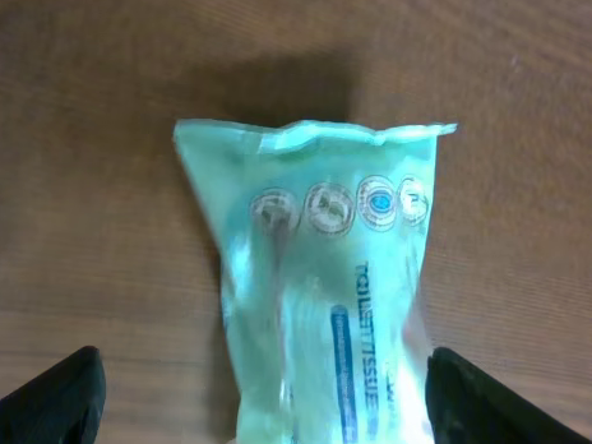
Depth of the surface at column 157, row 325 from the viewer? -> 13.3 cm
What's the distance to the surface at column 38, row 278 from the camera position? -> 11.6 cm
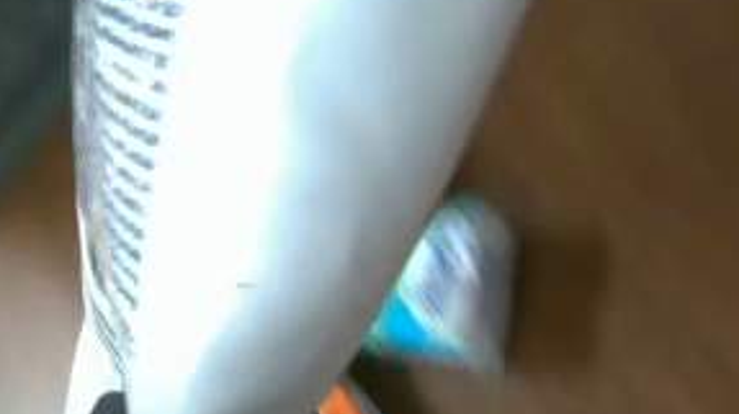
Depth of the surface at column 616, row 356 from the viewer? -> 28.9 cm
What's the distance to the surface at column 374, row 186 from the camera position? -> 7.7 cm
